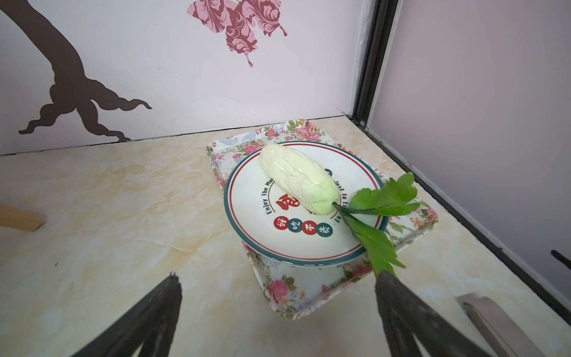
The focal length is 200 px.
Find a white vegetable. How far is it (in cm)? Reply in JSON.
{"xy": [298, 174], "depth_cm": 25.0}
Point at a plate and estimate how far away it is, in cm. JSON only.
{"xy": [302, 238], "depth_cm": 22.7}
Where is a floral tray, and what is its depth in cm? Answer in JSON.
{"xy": [298, 289], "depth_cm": 18.8}
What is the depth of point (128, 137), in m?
0.456
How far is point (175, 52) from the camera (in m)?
0.400
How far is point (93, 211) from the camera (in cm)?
27.4
